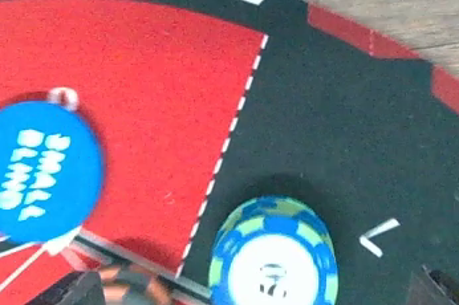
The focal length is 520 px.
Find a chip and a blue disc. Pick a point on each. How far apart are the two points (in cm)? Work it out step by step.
Chip: at (273, 269), depth ≈ 16.1 cm
Blue disc: at (35, 167), depth ≈ 17.8 cm
Gap in the image plane ≈ 8.7 cm
Depth gap = 17.8 - 16.1 = 1.7 cm
Total distance = √(gap in the image plane² + depth gap²) = √(8.7² + 1.7²) = 8.9 cm
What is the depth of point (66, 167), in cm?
17.7
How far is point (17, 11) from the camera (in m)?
0.19
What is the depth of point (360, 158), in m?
0.17
